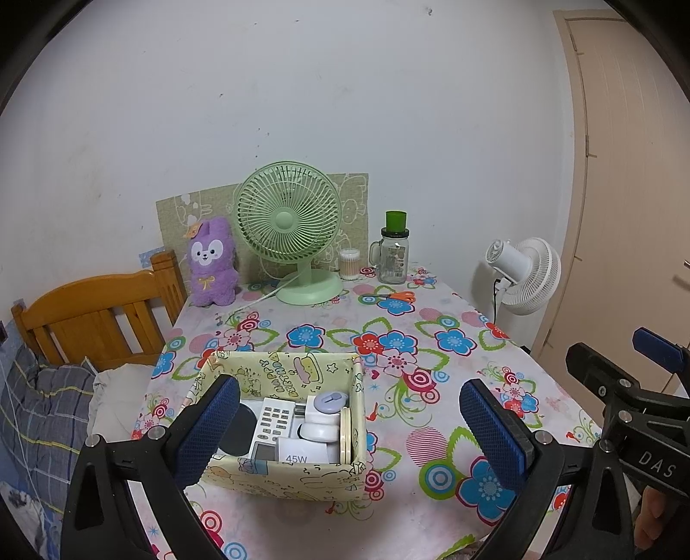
**Camera distance of the surface at column 236, row 505?**
About 21.5 cm

**Camera distance of the surface at column 146, row 312?**
About 62.7 cm

**Camera distance of the surface at column 424, row 438?**
About 29.8 cm

**Camera distance of the surface at column 220, row 458?**
About 18.2 cm

